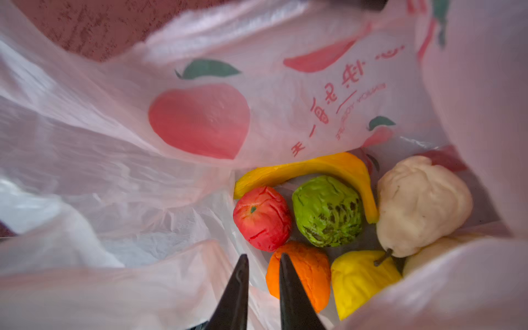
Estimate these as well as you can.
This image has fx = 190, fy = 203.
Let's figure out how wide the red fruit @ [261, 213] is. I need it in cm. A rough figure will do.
approx. 6 cm

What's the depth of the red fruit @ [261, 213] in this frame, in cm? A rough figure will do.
approx. 21 cm

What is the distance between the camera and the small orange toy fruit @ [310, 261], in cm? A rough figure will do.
approx. 20 cm

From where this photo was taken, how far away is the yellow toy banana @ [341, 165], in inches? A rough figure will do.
approx. 8 in

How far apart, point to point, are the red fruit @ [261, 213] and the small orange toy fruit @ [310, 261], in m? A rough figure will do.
approx. 0.07 m

